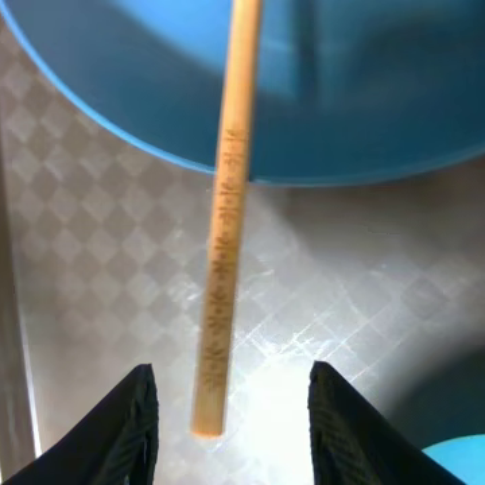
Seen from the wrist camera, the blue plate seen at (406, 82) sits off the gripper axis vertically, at 6.0 cm up.
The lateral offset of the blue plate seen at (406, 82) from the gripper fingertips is 5.5 cm to the right.
